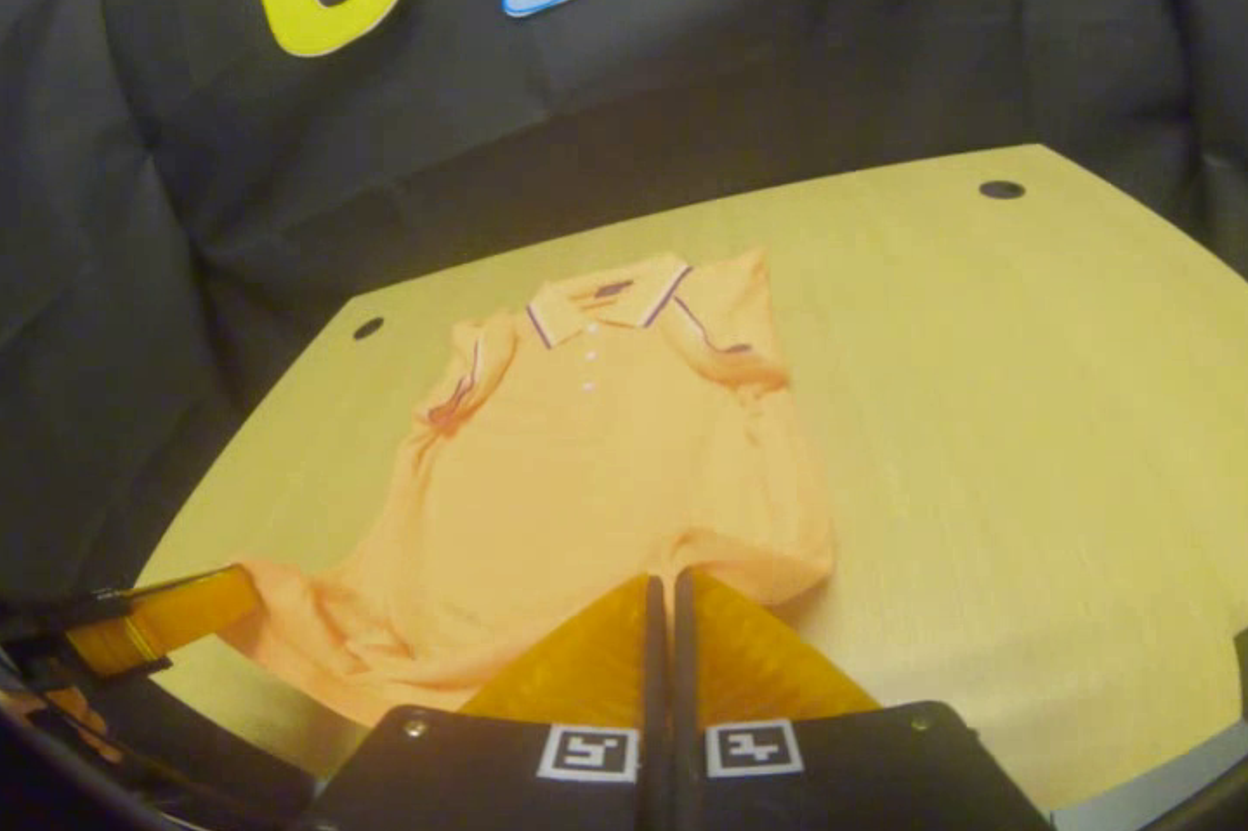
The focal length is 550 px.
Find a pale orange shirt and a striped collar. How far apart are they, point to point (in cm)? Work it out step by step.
Pale orange shirt: at (603, 465), depth: about 35.8 cm
Striped collar: at (618, 295), depth: about 53.1 cm
Difference in the image plane: about 14.3 cm
Depth difference = 53.1 - 35.8 = 17.3 cm
Distance = sqrt(difference in the image plane^2 + depth difference^2) = sqrt(14.3^2 + 17.3^2) = 22.4 cm
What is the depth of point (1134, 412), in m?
0.245
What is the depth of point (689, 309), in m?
0.468
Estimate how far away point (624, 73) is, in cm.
60.1
